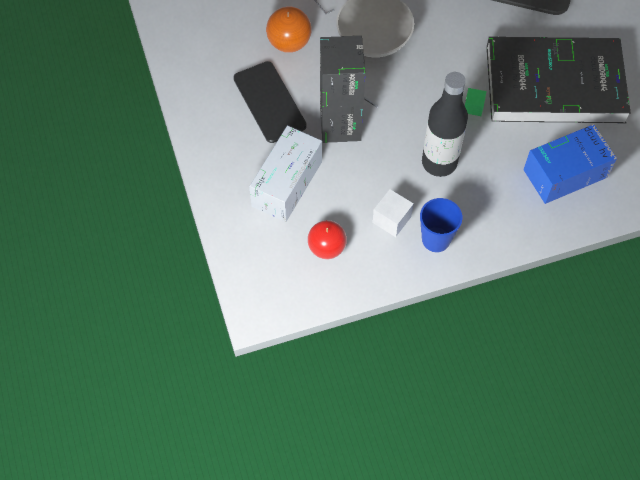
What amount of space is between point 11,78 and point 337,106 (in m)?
1.359

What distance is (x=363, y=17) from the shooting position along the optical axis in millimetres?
1888

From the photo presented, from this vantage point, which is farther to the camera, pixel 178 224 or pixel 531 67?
pixel 178 224

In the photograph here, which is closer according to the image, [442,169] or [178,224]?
[442,169]

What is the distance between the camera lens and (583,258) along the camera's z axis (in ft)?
8.250

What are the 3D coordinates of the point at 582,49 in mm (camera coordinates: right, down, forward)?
(452, -328, 1831)

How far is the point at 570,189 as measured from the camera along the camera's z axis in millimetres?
1723

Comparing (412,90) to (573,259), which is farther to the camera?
(573,259)

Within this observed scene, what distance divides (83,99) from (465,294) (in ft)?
3.570

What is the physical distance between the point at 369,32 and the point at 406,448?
36.63 inches

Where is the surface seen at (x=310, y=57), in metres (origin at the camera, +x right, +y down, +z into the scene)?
(-0.017, -0.319, 1.862)

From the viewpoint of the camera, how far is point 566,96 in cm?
178.8

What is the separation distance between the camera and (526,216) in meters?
1.720

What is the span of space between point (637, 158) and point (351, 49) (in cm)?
52.3

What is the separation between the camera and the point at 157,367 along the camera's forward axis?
2394 mm

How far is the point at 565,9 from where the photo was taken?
1.897m

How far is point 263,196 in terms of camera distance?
167.4 centimetres
